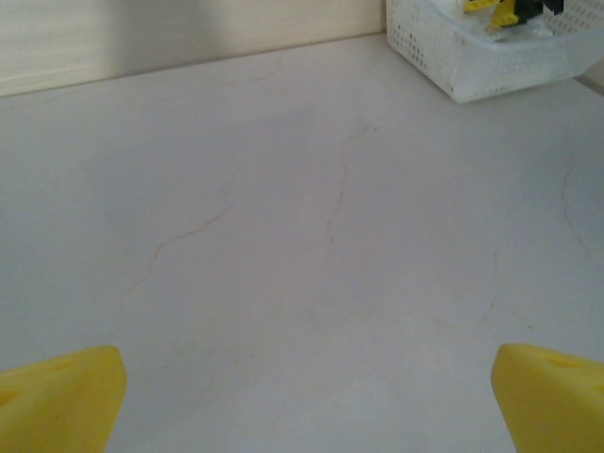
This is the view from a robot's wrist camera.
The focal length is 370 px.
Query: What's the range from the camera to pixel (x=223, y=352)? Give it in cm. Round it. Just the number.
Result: 28
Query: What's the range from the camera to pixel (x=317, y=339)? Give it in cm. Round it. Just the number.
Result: 29
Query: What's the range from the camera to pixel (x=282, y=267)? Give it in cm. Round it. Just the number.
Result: 33
